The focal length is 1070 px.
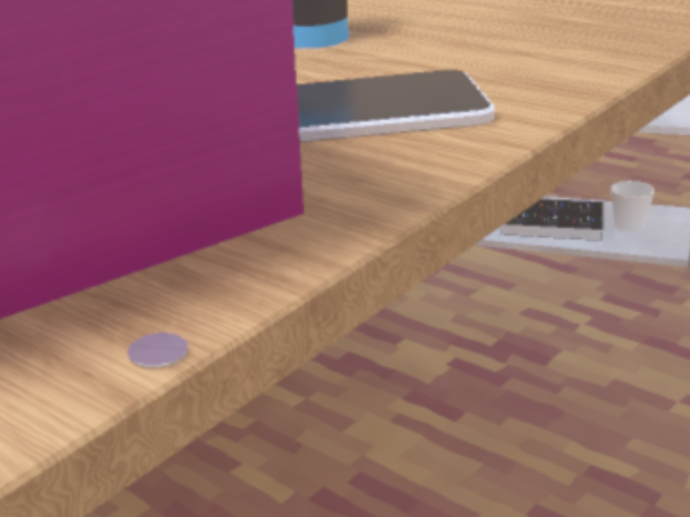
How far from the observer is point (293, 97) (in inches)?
17.66

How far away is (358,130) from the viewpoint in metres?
0.55

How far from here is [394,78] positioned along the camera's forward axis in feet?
2.00

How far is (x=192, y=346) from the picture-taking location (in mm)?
380

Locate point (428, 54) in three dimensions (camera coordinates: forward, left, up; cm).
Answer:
(67.4, -5.1, 12.7)

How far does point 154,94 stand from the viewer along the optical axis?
1.334 ft

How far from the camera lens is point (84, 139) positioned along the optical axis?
39.5 cm

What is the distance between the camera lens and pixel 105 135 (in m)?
0.40

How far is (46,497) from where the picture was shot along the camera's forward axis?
12.86 inches

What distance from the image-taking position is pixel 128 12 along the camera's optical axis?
387 mm
